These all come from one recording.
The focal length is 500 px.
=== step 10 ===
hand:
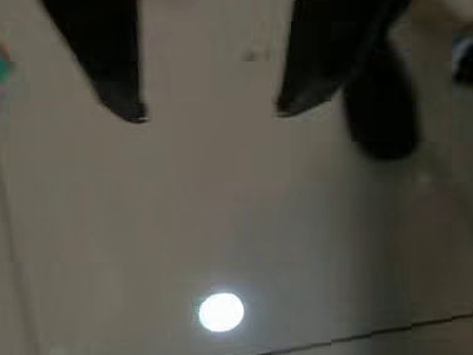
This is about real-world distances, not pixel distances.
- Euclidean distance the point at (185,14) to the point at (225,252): 21 cm
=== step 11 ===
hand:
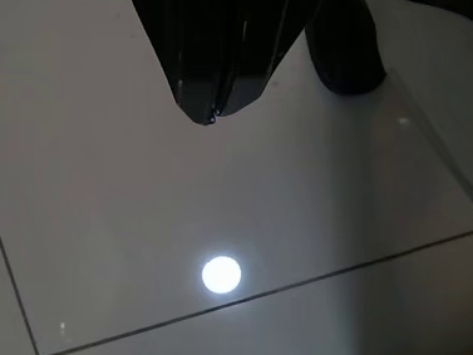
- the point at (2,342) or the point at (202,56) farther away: the point at (2,342)
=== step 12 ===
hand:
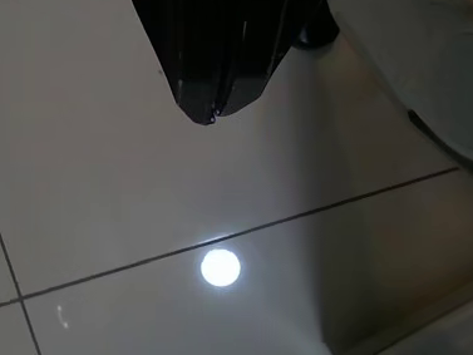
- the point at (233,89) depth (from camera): 8 cm
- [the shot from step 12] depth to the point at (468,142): 27 cm
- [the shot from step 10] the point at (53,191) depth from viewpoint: 42 cm
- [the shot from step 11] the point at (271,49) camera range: 8 cm
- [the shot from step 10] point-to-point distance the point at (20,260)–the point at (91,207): 8 cm
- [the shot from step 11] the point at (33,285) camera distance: 44 cm
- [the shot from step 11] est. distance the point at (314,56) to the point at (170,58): 42 cm
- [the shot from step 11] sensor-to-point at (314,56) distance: 48 cm
